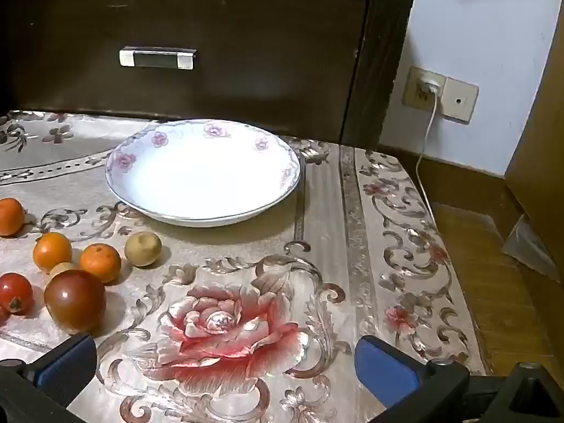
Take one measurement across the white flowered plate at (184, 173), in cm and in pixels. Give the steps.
Actual size ≈ 17.7 cm
Edges: (105, 173), (300, 173)
Apparent size = 300 − 105 = 195 px
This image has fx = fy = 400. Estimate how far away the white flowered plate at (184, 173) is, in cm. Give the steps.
Distance from the camera = focal length × actual size / apparent size = 400 × 17.7 / 195 = 36.3 cm
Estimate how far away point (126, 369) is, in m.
0.24
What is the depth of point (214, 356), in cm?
24.9
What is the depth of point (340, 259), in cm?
32.3
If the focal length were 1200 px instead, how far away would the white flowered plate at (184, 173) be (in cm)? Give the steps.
Distance from the camera = focal length × actual size / apparent size = 1200 × 17.7 / 195 = 108.9 cm
